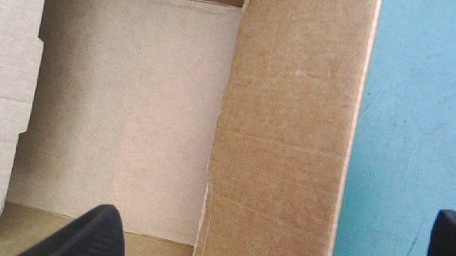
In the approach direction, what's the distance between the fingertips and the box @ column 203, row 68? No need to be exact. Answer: 0.20 meters
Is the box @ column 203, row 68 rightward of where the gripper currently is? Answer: no
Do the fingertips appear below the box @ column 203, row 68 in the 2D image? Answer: yes
